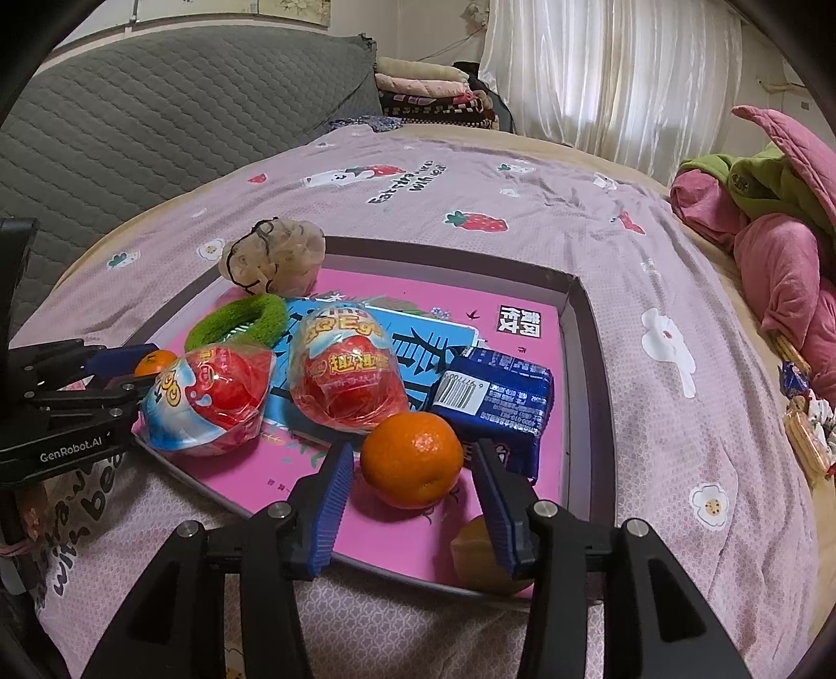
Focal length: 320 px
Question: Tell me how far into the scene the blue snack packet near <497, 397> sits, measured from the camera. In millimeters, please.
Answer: 139 millimeters.

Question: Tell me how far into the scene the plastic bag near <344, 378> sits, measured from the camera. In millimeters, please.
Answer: 128 millimeters.

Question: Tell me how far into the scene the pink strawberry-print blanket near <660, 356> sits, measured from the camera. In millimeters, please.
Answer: 199 millimeters.

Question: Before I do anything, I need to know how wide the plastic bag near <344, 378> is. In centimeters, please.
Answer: 5.1 centimeters.

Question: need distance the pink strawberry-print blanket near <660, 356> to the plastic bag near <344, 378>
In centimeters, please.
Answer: 23.3 centimeters.

